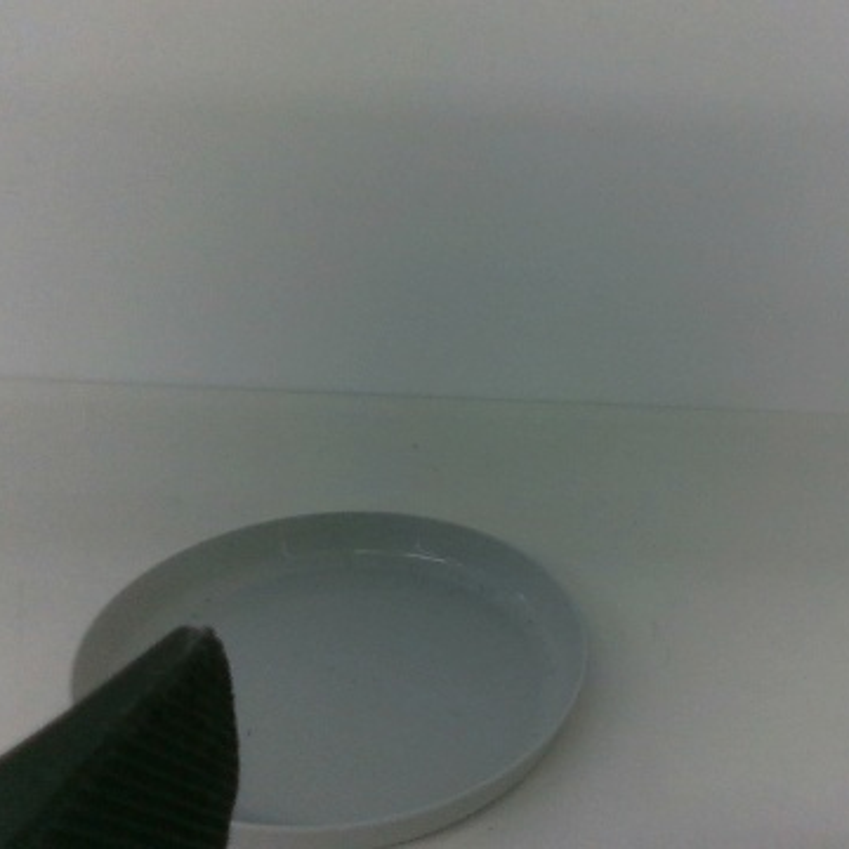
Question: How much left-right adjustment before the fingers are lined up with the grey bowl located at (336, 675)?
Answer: Left: 2.7 inches

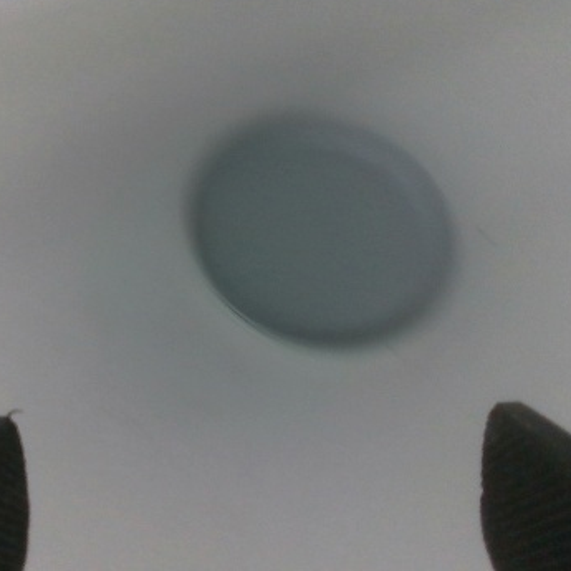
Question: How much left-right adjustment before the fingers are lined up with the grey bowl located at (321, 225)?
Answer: Right: 2.4 inches

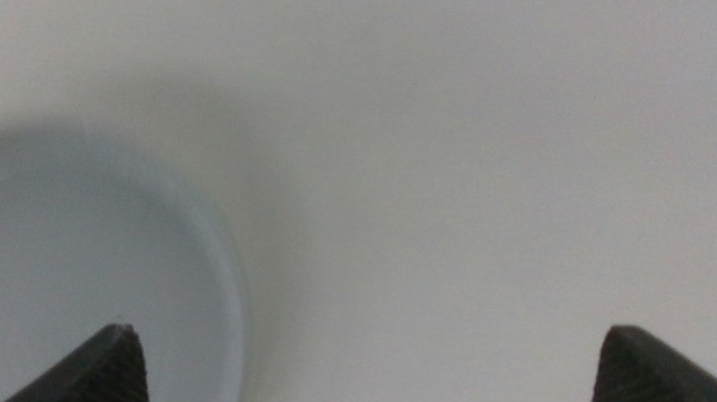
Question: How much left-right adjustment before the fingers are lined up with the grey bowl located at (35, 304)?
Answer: Left: 5.4 inches

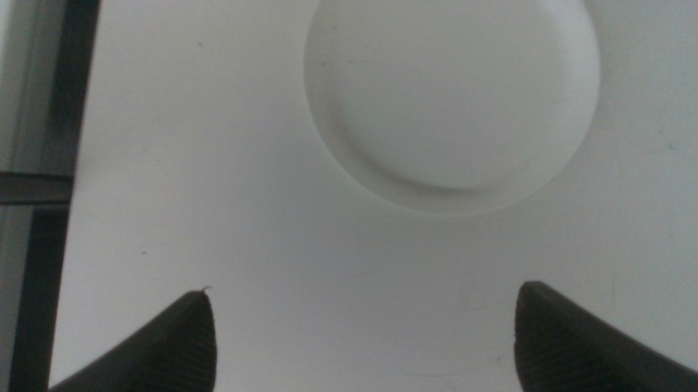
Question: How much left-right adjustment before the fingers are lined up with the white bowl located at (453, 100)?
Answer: Right: 2.5 inches

